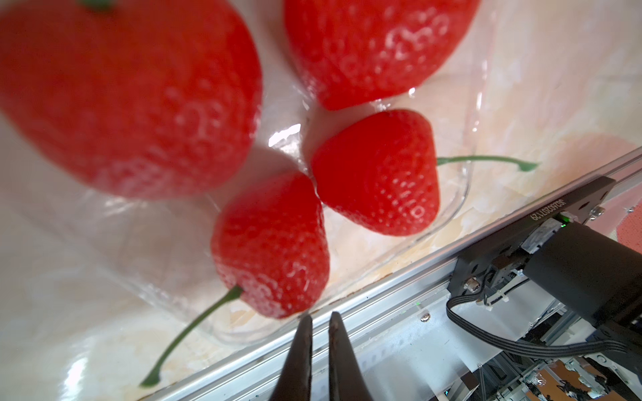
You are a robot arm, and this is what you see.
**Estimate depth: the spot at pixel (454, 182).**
129 mm

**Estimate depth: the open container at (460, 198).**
141 mm

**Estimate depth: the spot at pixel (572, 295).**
180 mm

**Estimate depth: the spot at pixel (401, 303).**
185 mm

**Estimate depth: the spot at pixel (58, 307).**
75 mm

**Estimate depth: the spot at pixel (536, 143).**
145 mm

